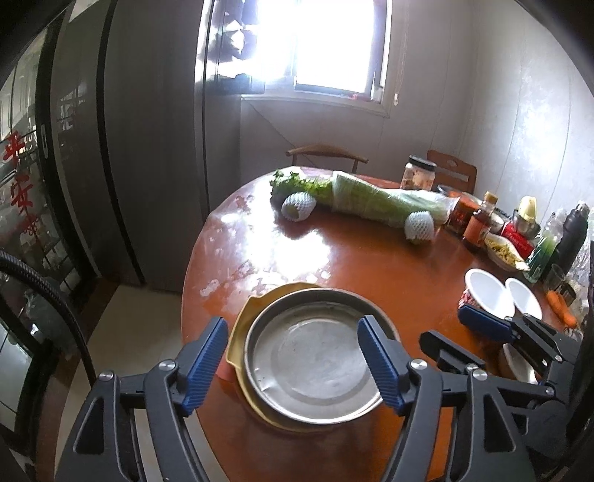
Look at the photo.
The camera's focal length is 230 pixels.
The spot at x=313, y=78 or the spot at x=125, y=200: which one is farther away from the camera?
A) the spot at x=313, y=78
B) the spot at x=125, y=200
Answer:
A) the spot at x=313, y=78
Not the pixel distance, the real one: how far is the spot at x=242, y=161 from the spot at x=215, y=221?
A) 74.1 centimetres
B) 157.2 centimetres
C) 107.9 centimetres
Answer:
C) 107.9 centimetres
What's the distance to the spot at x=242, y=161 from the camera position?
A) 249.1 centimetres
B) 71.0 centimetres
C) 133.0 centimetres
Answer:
C) 133.0 centimetres
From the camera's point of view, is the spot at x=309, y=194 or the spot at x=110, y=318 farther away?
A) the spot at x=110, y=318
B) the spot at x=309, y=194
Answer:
A) the spot at x=110, y=318
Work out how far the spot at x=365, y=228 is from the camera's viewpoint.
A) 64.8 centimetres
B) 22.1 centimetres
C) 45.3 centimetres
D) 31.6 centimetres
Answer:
C) 45.3 centimetres
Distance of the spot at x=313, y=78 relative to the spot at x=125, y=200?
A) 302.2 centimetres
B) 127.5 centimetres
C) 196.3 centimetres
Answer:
B) 127.5 centimetres
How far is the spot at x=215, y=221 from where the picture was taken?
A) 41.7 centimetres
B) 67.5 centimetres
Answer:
A) 41.7 centimetres
